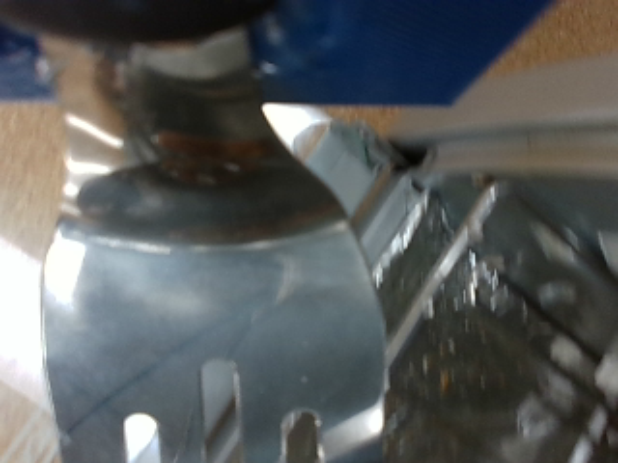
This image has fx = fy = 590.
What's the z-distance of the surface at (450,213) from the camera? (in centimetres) 18.8 cm
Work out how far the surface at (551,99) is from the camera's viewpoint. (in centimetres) 13.3 cm
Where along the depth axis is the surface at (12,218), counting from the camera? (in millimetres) 225 mm
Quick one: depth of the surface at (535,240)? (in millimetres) 158 mm
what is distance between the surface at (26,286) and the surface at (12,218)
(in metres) 0.026 m
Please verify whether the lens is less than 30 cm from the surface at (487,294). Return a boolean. true
